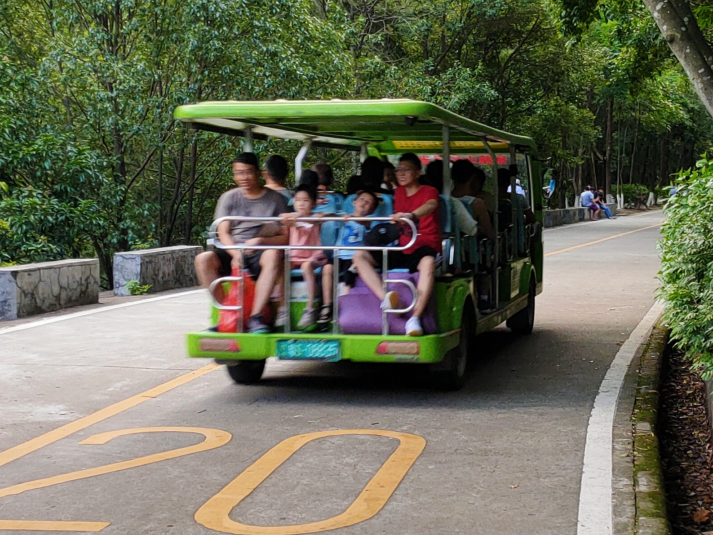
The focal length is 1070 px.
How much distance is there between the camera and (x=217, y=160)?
22.6 m

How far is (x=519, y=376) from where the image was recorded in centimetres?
894

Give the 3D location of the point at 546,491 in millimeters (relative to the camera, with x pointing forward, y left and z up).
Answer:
(5609, -1010, -1178)

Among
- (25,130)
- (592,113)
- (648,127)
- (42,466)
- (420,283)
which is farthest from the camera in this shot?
(648,127)

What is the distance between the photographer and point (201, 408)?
7735 mm

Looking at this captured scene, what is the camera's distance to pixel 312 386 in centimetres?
855

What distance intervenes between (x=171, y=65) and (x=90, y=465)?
15.4 meters

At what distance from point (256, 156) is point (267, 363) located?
1843 mm

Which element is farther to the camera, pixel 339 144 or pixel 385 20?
pixel 385 20

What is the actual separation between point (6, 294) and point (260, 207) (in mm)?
4886

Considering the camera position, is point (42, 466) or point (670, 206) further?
point (670, 206)

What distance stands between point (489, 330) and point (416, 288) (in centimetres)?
291

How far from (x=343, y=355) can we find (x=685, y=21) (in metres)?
4.42

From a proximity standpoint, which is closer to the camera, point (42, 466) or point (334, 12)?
point (42, 466)

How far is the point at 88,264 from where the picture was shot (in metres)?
13.8

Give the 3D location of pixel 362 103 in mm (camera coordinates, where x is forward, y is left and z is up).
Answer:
(7532, -53, 1164)

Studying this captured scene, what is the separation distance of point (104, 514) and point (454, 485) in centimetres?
177

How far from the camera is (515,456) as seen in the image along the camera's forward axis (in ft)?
20.7

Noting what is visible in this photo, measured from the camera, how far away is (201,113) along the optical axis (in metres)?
8.20

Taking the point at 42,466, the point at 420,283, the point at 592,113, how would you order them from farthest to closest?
the point at 592,113
the point at 420,283
the point at 42,466

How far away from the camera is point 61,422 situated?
7310mm

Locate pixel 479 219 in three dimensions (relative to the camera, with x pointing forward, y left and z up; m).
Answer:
(9.10, -1.07, 0.42)

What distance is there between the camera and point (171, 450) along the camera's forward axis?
6.54 meters
